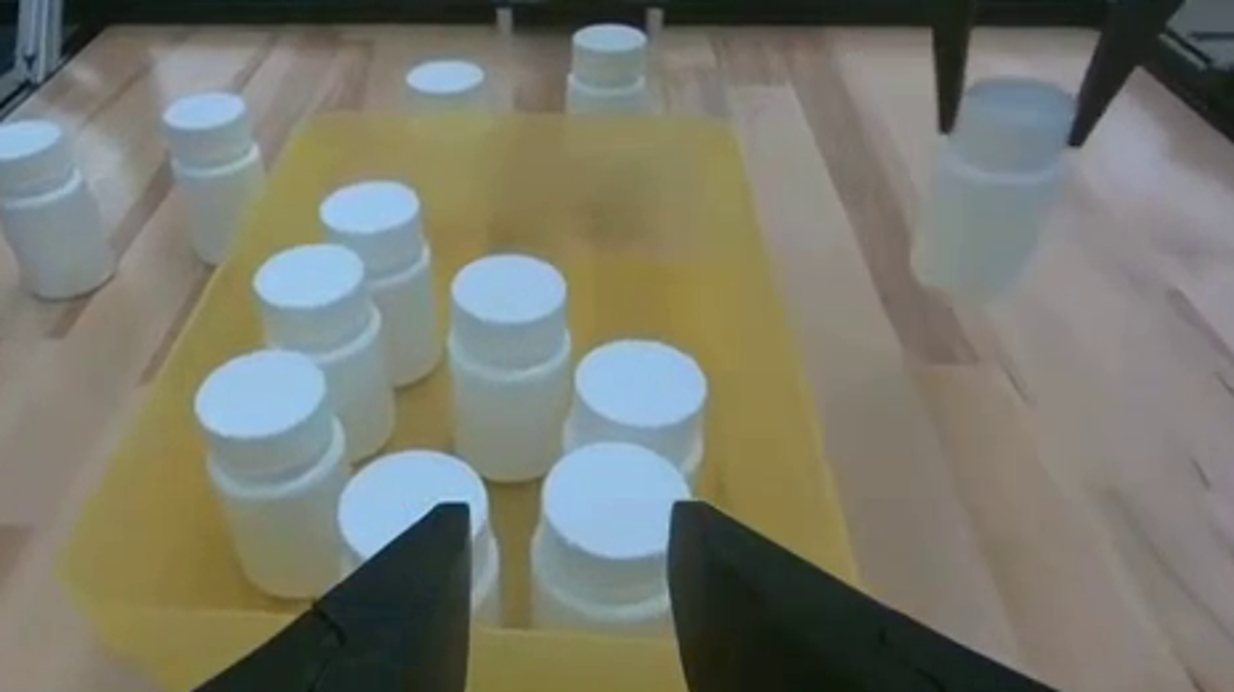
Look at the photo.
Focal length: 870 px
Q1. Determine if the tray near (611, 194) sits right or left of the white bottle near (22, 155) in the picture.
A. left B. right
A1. B.

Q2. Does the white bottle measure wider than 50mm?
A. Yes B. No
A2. B.

